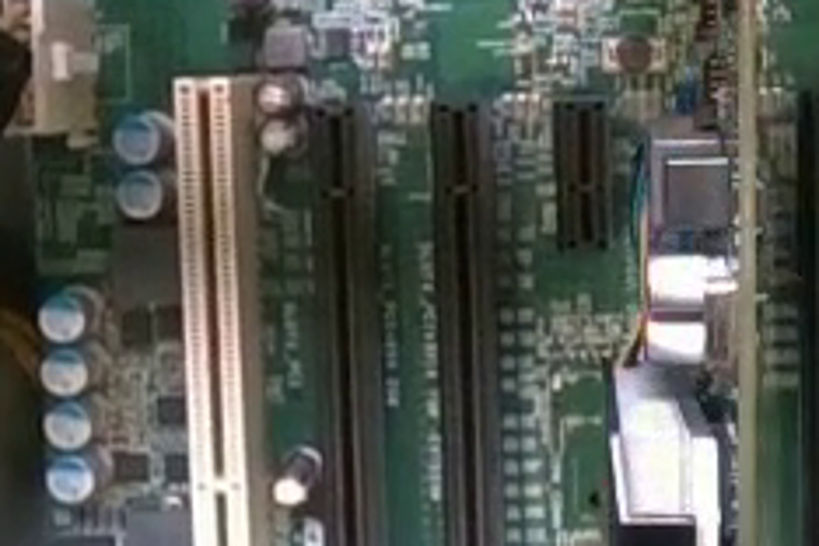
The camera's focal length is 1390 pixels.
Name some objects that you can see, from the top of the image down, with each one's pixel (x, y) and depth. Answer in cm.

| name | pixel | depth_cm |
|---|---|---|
| blue capacitor | [138, 141] | 22.8 |
| black RAM slot | [582, 169] | 22.8 |
| blue capacitor | [68, 425] | 22.8 |
| blue capacitor | [71, 481] | 22.9 |

